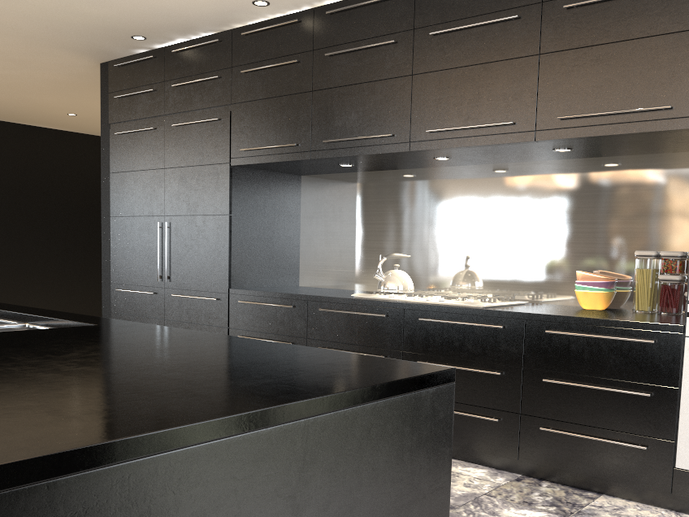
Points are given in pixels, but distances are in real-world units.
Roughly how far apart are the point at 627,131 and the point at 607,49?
0.38 m

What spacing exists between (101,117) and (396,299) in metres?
3.14

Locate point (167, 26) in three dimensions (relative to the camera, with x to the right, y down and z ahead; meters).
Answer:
(-1.16, -1.51, 4.84)

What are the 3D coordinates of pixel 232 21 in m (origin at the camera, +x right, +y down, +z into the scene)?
(-0.71, -1.50, 4.71)

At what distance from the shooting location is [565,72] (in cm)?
339

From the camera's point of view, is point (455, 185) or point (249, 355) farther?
point (455, 185)

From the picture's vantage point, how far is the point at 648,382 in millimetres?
3110

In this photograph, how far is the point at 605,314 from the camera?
3.47 metres

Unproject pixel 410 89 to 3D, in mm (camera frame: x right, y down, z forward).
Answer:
(353, -893, 3927)

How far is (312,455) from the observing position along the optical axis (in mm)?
1167

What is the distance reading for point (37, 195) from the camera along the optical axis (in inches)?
355

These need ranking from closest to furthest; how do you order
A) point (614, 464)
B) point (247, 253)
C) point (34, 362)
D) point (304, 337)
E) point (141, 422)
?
point (141, 422)
point (34, 362)
point (614, 464)
point (304, 337)
point (247, 253)

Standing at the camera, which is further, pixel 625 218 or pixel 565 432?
pixel 625 218

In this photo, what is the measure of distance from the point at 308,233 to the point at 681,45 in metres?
2.88

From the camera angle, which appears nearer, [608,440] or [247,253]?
[608,440]

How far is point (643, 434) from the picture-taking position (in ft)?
10.2

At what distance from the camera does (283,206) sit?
523 centimetres

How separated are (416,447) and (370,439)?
16 cm

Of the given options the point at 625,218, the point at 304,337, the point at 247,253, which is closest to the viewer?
the point at 625,218

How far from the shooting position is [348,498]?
124cm

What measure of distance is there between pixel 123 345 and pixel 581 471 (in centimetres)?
241

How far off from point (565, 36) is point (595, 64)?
0.20 metres

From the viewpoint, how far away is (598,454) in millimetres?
3241
